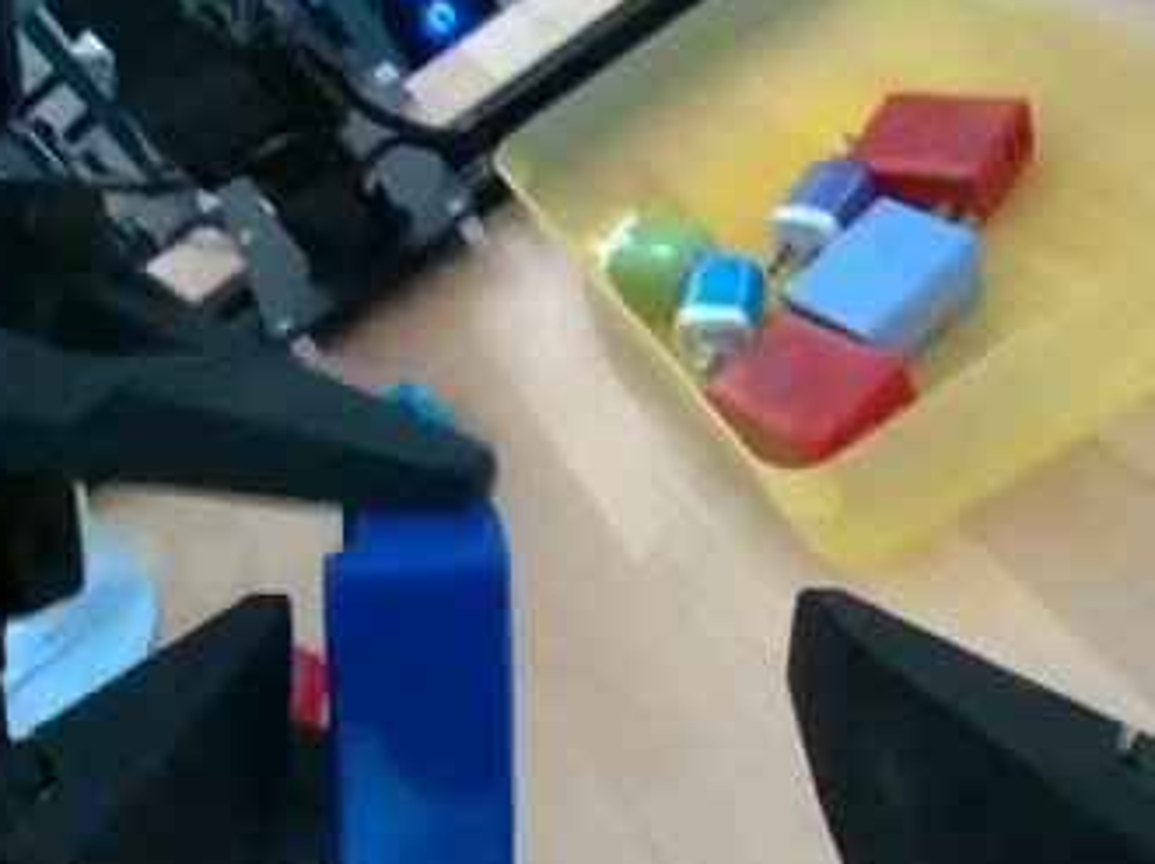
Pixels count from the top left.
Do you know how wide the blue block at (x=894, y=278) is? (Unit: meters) 0.057 m
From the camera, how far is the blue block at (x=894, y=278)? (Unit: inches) 15.8 in
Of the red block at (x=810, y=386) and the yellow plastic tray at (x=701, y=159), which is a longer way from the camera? The yellow plastic tray
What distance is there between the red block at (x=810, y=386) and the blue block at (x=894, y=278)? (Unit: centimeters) 5.2 cm
